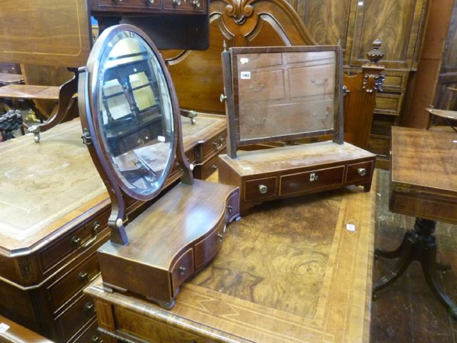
The rectangular mirror glass at 284,92 less wide than 0.6 m? -> Yes.
Actual length of the bevelled mirror glass at 133,112, please. (in m) Leave out the unit. -> 0.43
Need to know the nearer one: the rectangular mirror glass at 284,92 or the bevelled mirror glass at 133,112. -> bevelled mirror glass
What length does the mahogany toilet mirror at 144,168 have? (in m) Leave out the unit. -> 0.71
Which is farther away in this picture, the mahogany toilet mirror at 144,168 or the platform base with drawers at 294,171? -> platform base with drawers
What is the longest measurement of the platform base with drawers at 294,171? (in m) Leave out the unit. -> 0.50
how far is the bevelled mirror glass at 133,112 from the platform base with drawers at 294,171 in real life
(in m) Leave out the unit. -> 0.53
